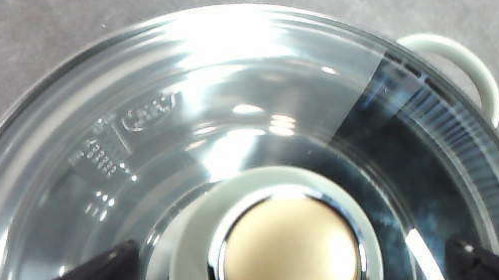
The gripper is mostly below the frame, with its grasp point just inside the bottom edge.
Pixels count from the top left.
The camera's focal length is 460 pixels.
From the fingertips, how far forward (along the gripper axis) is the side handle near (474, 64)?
approx. 13.0 centimetres

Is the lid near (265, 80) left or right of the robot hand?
left

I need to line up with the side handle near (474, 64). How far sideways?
right: 9.1 centimetres

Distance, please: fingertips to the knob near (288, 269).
approx. 0.5 centimetres

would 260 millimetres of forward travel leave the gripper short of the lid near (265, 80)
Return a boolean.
false

